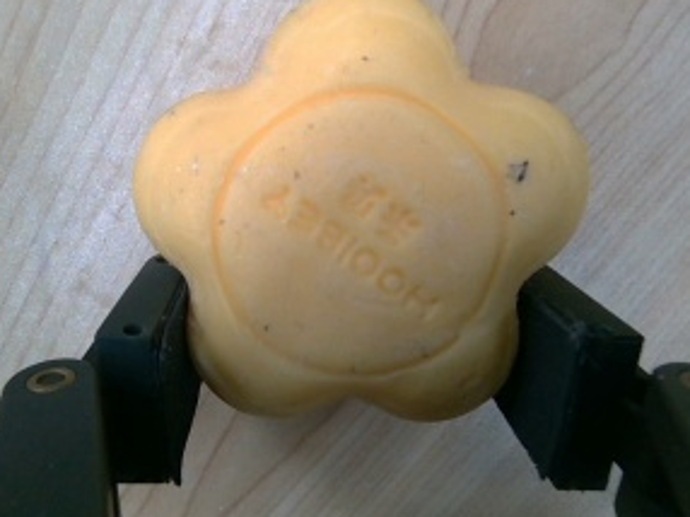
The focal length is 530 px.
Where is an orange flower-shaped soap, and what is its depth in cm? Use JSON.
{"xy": [355, 206], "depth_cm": 6.2}
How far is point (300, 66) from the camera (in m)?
0.063
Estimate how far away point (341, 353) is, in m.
0.067
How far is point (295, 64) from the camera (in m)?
0.063
